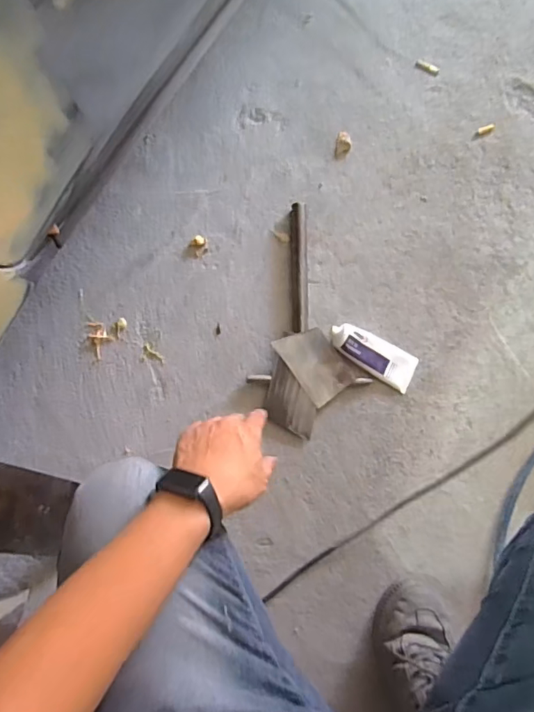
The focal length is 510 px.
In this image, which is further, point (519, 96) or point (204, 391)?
point (519, 96)

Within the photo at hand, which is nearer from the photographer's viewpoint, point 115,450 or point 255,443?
point 255,443

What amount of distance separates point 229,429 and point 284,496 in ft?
0.864

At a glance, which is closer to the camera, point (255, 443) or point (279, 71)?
point (255, 443)

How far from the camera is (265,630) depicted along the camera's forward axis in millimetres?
452

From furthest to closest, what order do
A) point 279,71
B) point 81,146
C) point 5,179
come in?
point 279,71
point 81,146
point 5,179

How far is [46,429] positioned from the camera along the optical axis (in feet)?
2.309

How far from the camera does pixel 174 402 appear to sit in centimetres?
72.4

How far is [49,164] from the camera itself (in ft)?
1.382

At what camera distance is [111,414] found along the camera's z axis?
0.714m

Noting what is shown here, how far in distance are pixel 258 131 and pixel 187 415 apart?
465 mm

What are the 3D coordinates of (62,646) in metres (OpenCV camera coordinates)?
(-0.134, 0.190, 0.333)

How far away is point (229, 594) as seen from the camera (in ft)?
1.469

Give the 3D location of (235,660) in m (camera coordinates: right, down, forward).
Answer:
(-0.026, 0.250, 0.419)

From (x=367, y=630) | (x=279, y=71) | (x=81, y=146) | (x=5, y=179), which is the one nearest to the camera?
(x=5, y=179)

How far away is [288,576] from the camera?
2.276ft

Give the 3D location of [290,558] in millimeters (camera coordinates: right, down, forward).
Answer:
(32, 278, 700)

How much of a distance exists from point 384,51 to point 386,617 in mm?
885

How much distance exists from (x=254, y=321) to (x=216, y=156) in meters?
0.274

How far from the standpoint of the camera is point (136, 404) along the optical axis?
72.0cm

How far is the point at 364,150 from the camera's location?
32.60 inches

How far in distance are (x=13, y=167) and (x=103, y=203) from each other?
40.8cm

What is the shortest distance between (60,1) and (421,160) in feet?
2.127
